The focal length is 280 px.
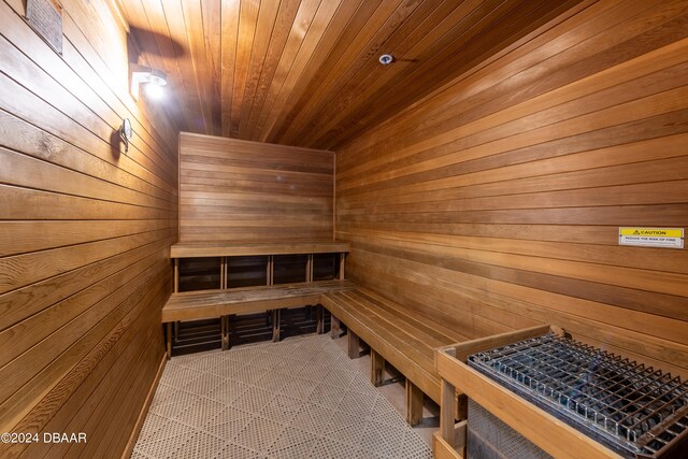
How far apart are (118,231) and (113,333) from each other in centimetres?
56

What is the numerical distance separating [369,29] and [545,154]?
127 centimetres

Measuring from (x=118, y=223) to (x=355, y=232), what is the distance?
2654 mm

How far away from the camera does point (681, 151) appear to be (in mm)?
1144

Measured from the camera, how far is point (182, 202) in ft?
12.3

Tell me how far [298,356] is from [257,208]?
2.12 m

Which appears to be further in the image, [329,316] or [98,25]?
[329,316]

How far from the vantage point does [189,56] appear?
2002 mm

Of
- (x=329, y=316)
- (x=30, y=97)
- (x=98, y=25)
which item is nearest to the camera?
(x=30, y=97)

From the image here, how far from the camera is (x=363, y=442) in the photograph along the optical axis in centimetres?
192

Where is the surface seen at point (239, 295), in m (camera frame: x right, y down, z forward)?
(-1.25, 0.78, 3.36)

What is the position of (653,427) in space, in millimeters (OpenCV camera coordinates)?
(919, 588, 840)

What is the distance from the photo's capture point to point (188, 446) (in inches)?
73.2

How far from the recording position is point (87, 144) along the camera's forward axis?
4.10ft

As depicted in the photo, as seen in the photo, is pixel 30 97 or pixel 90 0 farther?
pixel 90 0

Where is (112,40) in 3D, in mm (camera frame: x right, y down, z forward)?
(-1253, -1024, 1528)

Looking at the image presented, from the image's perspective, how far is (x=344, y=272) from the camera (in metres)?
4.11

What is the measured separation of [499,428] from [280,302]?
2509 mm

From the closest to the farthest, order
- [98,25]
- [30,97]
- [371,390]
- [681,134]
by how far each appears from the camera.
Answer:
1. [30,97]
2. [681,134]
3. [98,25]
4. [371,390]

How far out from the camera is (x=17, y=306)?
0.82 m

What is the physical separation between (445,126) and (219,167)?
3.00 meters

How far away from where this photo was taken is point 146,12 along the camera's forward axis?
1604 mm

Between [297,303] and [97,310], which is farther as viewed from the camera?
[297,303]
